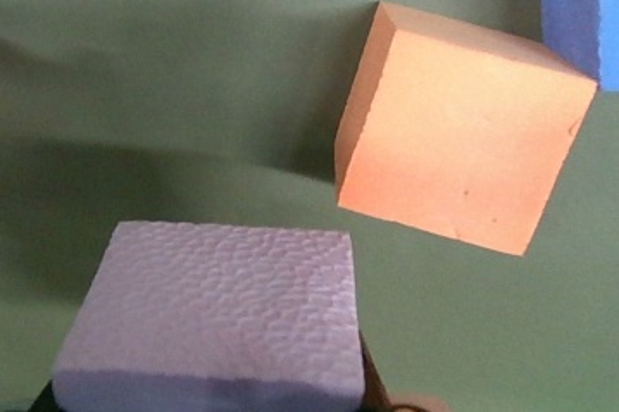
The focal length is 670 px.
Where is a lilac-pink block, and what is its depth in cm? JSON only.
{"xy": [211, 380], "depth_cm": 11.6}
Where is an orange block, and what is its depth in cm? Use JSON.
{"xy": [462, 116], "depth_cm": 19.4}
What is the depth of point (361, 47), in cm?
25.1
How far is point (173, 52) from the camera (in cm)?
25.9
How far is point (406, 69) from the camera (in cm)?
19.1
